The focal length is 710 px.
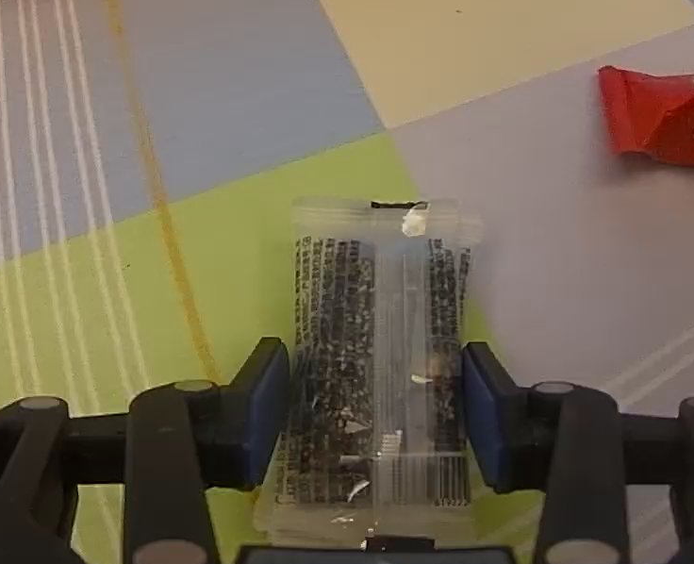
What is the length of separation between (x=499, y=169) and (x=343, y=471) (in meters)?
0.106

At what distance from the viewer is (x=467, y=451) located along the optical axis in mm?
144

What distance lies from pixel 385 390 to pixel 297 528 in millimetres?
35

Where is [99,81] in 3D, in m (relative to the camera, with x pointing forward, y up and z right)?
(0.214, 0.063, -0.082)

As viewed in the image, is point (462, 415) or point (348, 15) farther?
point (348, 15)

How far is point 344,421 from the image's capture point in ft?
0.484

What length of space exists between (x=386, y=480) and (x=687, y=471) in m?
0.071

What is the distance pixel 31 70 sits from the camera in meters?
0.215

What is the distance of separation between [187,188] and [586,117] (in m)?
0.128

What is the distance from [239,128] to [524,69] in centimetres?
9.7

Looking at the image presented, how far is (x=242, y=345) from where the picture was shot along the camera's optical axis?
0.179m

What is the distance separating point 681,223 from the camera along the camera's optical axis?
199mm

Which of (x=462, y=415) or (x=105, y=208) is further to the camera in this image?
(x=105, y=208)

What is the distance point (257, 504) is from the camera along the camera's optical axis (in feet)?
0.476

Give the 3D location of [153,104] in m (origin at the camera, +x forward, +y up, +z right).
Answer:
(0.211, 0.055, -0.061)

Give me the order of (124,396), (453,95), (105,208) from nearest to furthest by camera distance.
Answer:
(124,396) → (105,208) → (453,95)

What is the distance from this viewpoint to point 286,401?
143mm

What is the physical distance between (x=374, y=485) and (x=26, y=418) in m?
0.075

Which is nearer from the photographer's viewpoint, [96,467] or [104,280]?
[96,467]

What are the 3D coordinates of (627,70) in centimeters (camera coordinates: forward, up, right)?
(21.7, 7.0, 9.5)

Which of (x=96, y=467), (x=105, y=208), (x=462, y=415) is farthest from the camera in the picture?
(x=105, y=208)

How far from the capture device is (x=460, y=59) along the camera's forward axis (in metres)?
0.224

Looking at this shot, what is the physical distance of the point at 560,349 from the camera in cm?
18.1
